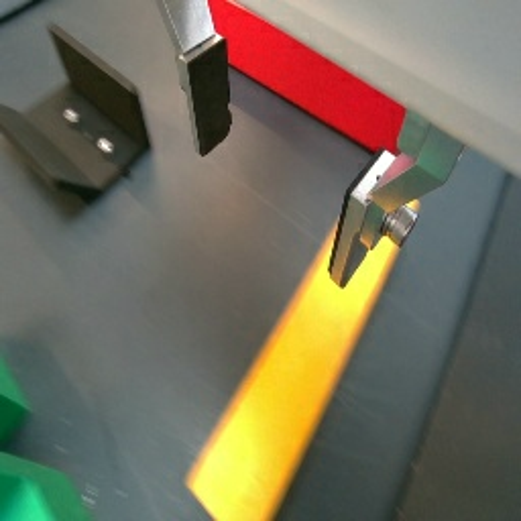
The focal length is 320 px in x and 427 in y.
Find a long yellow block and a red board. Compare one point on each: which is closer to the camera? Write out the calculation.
Long yellow block: pixel (245, 471), depth: about 15.2 cm
Red board: pixel (261, 51), depth: about 31.2 cm
Comparison: 15.2 < 31.2
Answer: long yellow block
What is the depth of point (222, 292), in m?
0.233
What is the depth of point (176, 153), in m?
0.292
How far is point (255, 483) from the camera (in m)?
0.150
